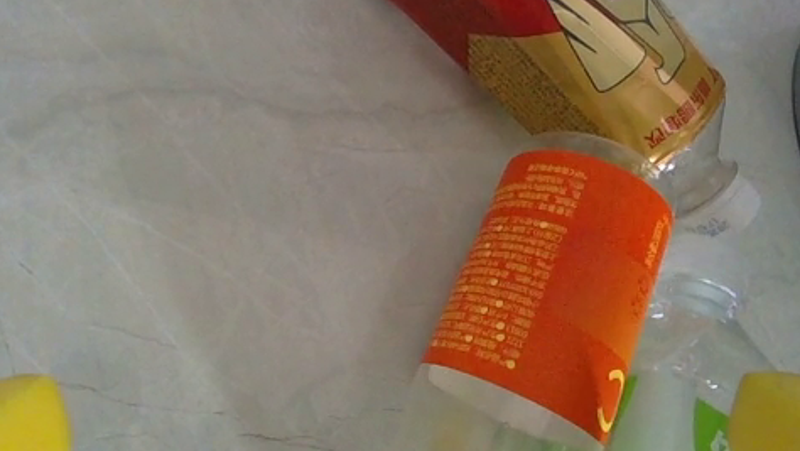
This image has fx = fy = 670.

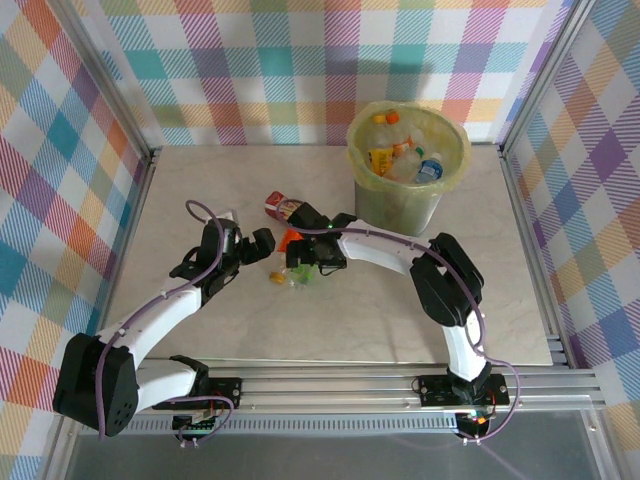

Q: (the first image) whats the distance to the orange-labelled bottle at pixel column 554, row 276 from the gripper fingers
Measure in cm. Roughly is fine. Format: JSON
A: {"answer_cm": 11}
